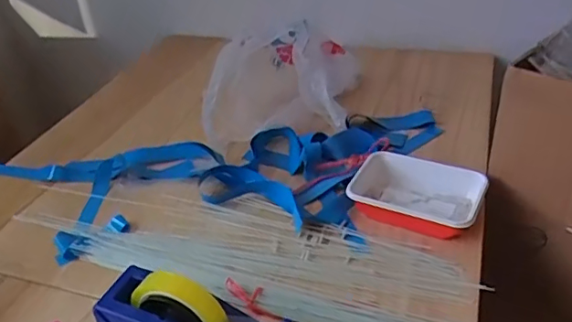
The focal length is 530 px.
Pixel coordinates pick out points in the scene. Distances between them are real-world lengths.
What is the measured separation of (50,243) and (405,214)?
0.483 metres

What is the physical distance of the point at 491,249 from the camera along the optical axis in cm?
71.4

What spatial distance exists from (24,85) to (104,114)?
543 millimetres

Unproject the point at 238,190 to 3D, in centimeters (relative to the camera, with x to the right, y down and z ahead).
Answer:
(-7.3, 4.5, 80.4)

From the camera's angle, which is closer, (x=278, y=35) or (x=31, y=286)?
(x=31, y=286)

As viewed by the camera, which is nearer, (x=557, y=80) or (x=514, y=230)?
(x=557, y=80)

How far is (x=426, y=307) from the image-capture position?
0.598 m

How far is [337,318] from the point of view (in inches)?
23.30

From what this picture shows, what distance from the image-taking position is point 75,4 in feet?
4.902

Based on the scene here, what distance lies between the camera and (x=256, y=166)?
85.8 cm

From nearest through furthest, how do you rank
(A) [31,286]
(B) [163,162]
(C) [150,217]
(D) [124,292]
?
(D) [124,292]
(A) [31,286]
(C) [150,217]
(B) [163,162]

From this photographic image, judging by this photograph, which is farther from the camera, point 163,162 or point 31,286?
point 163,162

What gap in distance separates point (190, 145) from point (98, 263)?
0.255 meters

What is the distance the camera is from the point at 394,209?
692 mm

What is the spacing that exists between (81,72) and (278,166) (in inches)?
46.59

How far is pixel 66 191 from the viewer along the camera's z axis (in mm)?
833

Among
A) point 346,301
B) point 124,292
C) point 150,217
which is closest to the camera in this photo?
point 124,292

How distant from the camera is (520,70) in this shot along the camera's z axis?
2.102 ft

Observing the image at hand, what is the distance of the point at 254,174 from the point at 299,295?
0.784 feet

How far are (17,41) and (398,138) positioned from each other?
128.1 centimetres

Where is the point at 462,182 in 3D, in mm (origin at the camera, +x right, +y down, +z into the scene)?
(245, 30, 736)

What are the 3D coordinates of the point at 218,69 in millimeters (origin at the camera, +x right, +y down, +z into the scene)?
(-107, -146, 848)

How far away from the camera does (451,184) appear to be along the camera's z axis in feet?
2.449
